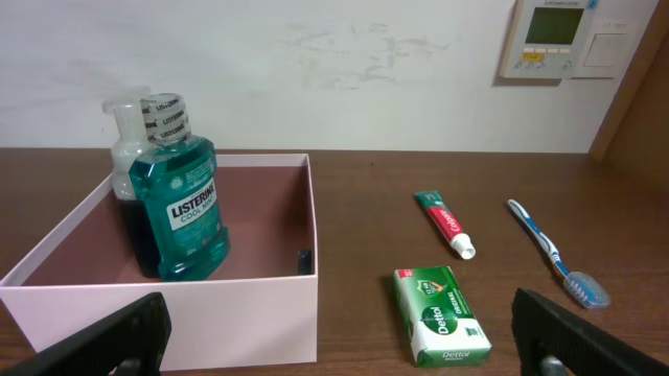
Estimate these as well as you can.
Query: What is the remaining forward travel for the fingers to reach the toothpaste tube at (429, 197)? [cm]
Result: 34.5
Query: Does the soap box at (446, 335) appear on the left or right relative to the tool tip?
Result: right
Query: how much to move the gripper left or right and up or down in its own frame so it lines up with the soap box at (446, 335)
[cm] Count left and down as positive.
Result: [-8.7, +13.7]
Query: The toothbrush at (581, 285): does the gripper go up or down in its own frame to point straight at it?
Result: down
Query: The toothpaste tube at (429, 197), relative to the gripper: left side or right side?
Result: right
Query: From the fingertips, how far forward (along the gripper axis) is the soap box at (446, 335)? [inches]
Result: 4.5
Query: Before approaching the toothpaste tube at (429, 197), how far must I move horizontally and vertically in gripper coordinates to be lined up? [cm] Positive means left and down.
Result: [-13.1, +13.5]
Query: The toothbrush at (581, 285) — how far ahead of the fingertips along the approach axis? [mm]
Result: 187
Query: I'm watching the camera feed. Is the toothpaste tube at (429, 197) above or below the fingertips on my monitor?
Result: above
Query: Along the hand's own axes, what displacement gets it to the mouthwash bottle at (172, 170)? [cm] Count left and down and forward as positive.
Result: [+12.4, +2.6, +17.1]
